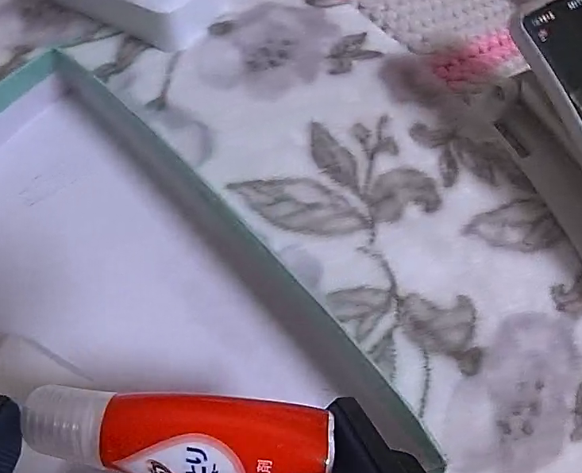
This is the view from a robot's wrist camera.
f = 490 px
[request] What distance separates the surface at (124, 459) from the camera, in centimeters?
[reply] Roughly 9.3 centimeters.
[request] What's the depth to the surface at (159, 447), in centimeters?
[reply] Close to 9.3 centimeters.
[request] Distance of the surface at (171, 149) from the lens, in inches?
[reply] Looks like 6.6 inches.
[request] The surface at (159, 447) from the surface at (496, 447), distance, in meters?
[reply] Approximately 0.133 meters.
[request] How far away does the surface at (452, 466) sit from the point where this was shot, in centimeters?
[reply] It's about 16.0 centimeters away.
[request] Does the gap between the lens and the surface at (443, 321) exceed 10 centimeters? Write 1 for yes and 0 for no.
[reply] 1
